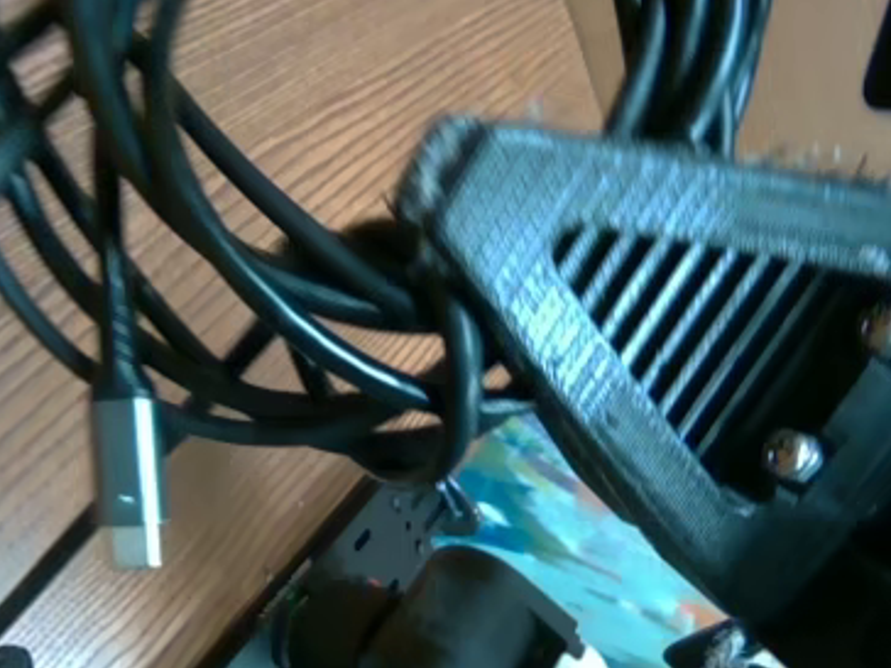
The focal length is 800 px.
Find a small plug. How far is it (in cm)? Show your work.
Position in the image: (128, 453)
Edge pixels: (123, 398), (136, 568)
Size in pixels = sqrt((136 - 123)**2 + (568 - 398)**2) = 170 px
Real size ~ 2.8 cm
Depth = focal length * real size / size in pixels = 800 * 2.8 / 170 = 13.2 cm
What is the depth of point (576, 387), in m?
0.10
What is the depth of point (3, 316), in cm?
35.1
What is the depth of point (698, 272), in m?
0.10
